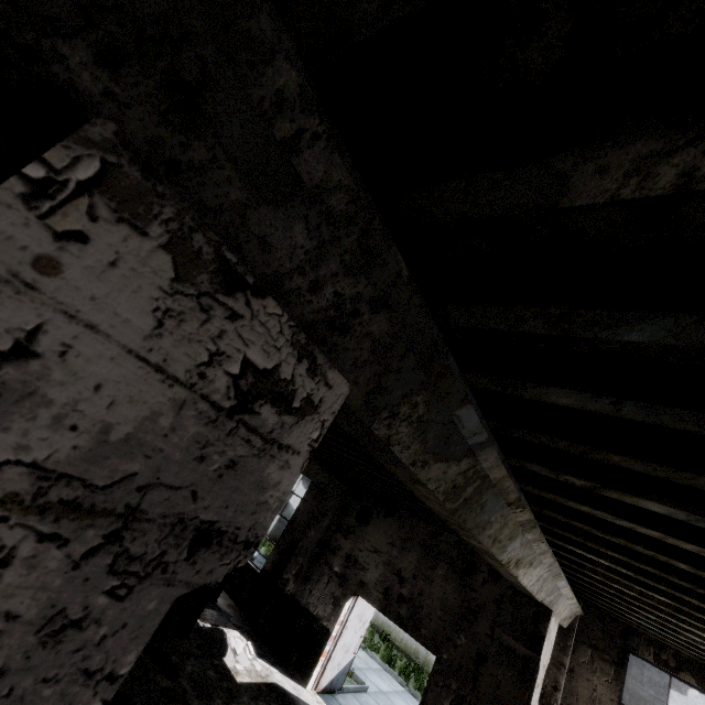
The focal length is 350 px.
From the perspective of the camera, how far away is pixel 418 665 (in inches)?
588

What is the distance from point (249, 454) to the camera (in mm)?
854

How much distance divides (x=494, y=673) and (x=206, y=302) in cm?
590

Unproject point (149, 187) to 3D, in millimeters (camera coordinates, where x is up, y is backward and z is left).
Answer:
(294, -628, 362)

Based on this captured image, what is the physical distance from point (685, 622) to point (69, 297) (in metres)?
6.29

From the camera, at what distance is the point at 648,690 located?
12.0m

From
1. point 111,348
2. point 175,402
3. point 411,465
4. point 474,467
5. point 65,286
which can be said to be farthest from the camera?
point 474,467

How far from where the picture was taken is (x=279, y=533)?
2288 cm

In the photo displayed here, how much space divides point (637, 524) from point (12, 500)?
10.3ft

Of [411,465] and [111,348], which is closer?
[111,348]

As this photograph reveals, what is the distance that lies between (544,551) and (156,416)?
13.0 ft

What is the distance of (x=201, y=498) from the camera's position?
777 millimetres

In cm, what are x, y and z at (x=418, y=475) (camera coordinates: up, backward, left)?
(-61, -174, -32)

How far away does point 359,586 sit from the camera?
894cm

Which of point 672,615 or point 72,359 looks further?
point 672,615

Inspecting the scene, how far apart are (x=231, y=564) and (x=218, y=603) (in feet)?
37.7

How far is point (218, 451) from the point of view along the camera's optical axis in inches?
31.2

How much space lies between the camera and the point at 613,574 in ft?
12.4

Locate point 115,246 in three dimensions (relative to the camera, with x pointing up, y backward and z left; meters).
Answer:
(0.18, -0.60, 0.41)

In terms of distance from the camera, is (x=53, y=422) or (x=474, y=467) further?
(x=474, y=467)

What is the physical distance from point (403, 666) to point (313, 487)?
8.55m

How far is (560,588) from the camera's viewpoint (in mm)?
4699

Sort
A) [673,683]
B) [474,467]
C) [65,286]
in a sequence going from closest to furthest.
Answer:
[65,286], [474,467], [673,683]
